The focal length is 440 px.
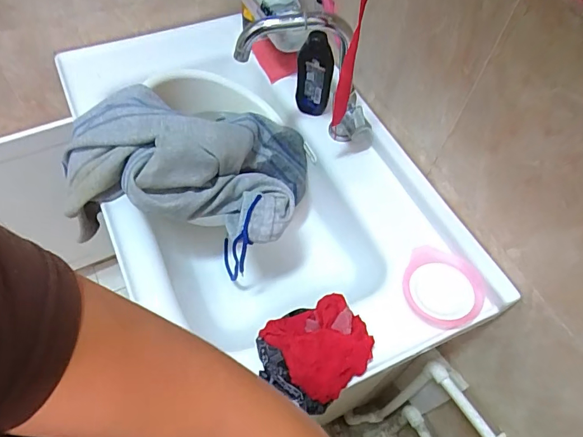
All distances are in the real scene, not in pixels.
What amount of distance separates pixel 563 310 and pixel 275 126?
537mm

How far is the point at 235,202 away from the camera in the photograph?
697 millimetres

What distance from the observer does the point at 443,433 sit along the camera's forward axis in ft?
3.143

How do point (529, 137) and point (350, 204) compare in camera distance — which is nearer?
point (529, 137)

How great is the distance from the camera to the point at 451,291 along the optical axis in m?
0.634

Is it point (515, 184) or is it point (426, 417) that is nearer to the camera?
point (515, 184)

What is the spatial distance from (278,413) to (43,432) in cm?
13.4

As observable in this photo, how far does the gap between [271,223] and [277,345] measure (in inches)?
6.76

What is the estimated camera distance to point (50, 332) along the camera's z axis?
20.6 cm

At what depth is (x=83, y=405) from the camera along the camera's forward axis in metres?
0.224

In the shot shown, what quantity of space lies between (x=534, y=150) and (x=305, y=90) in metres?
0.420

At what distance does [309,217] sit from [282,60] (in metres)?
0.314

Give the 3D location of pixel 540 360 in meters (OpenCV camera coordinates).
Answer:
(0.355, 0.203, 0.633)

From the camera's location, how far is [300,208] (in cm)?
87.7

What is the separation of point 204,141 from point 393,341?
394 millimetres

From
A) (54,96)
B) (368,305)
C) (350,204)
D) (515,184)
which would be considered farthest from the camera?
(54,96)

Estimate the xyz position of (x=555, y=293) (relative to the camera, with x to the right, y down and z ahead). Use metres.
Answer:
(0.340, 0.096, 0.571)

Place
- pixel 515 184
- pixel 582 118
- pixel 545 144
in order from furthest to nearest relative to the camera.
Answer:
pixel 515 184, pixel 545 144, pixel 582 118

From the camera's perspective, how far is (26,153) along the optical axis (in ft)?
3.135

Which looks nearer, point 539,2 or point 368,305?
point 539,2

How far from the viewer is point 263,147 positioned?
812 mm

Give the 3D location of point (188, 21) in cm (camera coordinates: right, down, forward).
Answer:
(-22.6, -43.2, 97.0)

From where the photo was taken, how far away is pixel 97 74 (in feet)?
2.986
